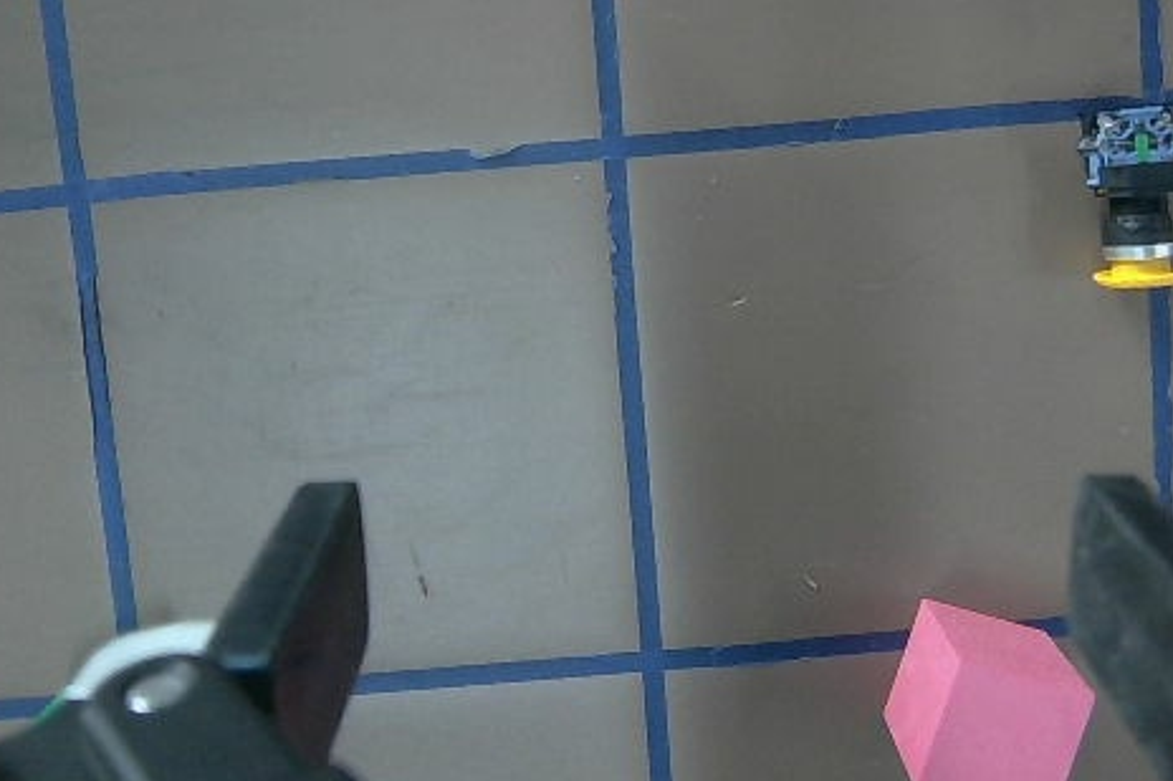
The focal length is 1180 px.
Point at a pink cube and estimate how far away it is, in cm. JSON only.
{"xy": [992, 706], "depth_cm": 47.7}
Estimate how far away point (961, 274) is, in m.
0.53
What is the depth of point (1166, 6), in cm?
51.6
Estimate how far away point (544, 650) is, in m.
0.55
